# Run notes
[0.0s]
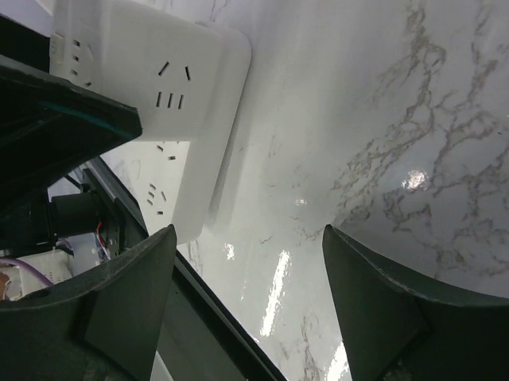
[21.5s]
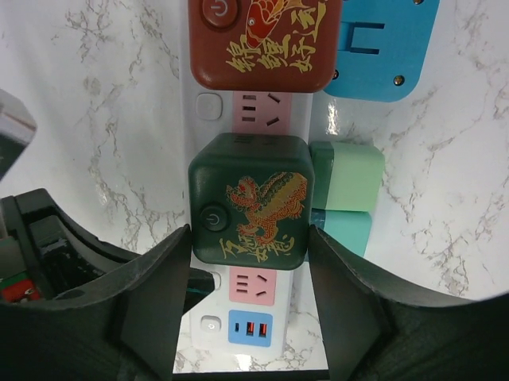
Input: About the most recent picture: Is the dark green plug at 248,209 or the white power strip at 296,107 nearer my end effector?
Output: the dark green plug
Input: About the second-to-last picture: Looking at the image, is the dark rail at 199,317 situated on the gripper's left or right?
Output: left
